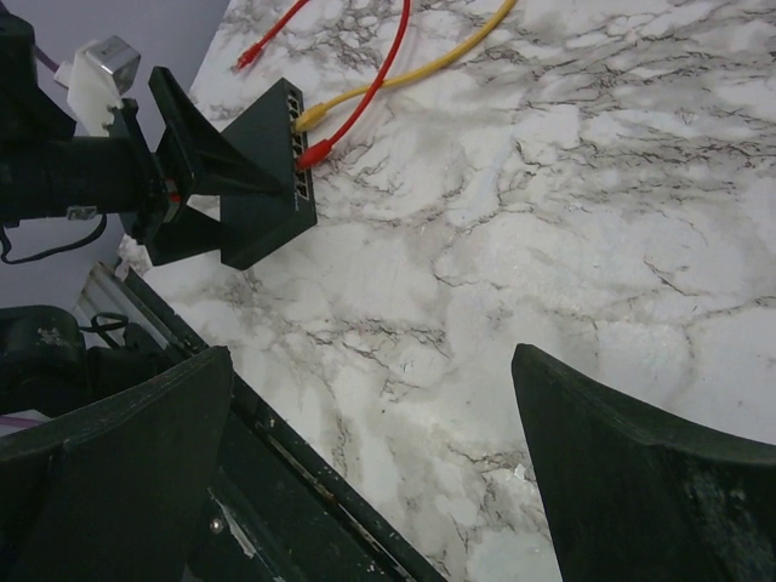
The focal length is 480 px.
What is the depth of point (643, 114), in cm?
25.5
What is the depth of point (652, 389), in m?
0.22
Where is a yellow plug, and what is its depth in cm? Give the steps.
Location: (311, 115)
Opposite edges: (294, 128), (326, 107)
Size in the image = √((326 − 294)² + (128 − 107)²) = 38 px
Real size ≈ 3.5 cm
Depth = focal length × real size / size in the image = 480 × 3.5 / 38 = 44.2 cm
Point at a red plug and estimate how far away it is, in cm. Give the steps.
Location: (317, 152)
Opposite edges: (297, 167), (331, 141)
Size in the image = √((331 − 297)² + (167 − 141)²) = 43 px
Real size ≈ 3.7 cm
Depth = focal length × real size / size in the image = 480 × 3.7 / 43 = 41.3 cm
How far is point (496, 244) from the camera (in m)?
0.29
